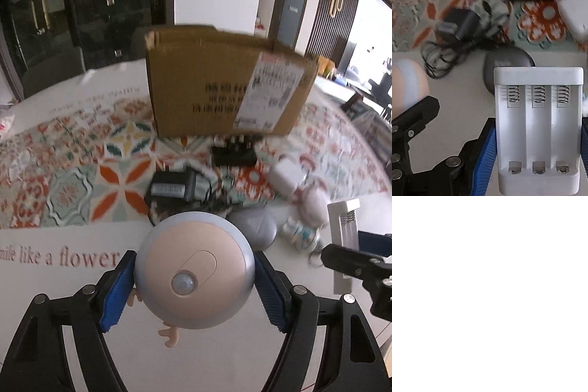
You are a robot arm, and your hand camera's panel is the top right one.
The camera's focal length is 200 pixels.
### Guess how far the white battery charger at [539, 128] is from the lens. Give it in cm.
10.6 cm

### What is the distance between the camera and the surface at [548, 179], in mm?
101 mm

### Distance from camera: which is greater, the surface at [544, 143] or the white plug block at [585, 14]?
the white plug block at [585, 14]

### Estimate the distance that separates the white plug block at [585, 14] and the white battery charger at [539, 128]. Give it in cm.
12.5 cm

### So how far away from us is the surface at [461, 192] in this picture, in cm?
7.1 cm

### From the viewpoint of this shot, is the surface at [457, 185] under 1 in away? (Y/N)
N

